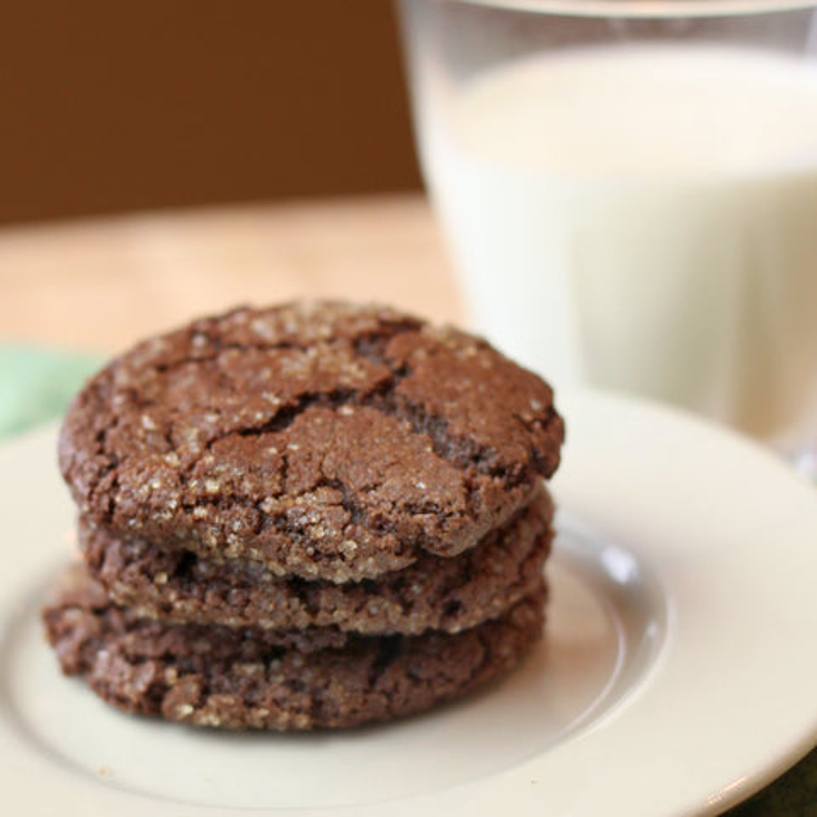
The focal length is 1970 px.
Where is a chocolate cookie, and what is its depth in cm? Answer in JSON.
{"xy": [308, 439], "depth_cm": 28.9}
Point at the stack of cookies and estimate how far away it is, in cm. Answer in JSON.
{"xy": [305, 518], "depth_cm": 27.5}
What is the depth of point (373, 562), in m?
0.275
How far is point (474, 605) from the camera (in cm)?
28.8
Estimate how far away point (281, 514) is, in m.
0.277
